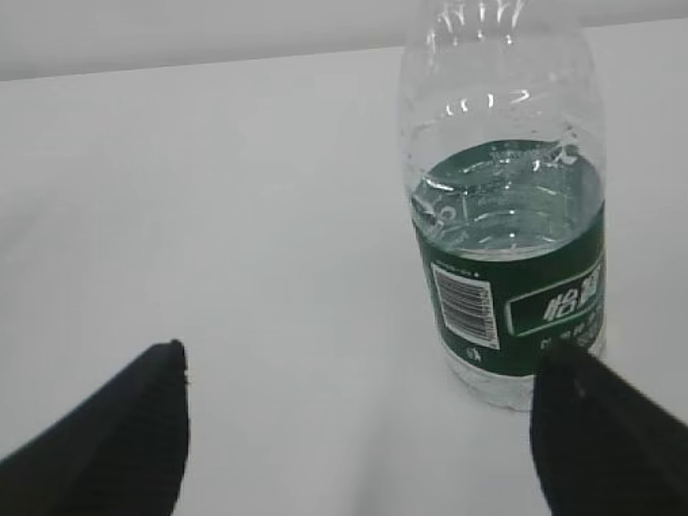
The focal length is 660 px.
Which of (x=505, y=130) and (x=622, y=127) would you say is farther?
(x=622, y=127)

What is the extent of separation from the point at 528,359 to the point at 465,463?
4.4 cm

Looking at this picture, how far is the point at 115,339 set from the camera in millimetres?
322

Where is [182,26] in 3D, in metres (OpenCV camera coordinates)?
(-0.128, -0.184, 0.525)

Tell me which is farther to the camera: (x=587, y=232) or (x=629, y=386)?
(x=587, y=232)

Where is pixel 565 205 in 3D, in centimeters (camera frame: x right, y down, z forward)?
(6.2, -1.5, 18.4)

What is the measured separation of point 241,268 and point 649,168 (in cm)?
21.1

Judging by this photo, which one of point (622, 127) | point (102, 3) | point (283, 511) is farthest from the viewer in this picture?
point (102, 3)

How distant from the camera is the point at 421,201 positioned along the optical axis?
0.196 metres

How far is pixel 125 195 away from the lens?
41.9cm

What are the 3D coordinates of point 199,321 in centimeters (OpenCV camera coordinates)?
(-6.8, 3.0, 31.8)

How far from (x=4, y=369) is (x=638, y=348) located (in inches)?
11.06

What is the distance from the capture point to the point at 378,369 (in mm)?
272

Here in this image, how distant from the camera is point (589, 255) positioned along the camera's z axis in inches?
7.76

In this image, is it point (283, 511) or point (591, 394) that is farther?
point (283, 511)

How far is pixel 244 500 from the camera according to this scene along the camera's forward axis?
242 mm

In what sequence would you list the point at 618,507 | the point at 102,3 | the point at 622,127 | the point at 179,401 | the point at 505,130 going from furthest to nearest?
the point at 102,3
the point at 622,127
the point at 505,130
the point at 179,401
the point at 618,507

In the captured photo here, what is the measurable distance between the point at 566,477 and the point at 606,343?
0.542 feet

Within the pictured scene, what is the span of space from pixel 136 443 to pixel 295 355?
192mm

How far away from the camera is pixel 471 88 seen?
0.566 ft

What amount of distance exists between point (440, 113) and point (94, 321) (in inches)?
8.94

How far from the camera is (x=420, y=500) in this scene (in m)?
0.227

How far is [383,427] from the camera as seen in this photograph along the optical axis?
0.252m
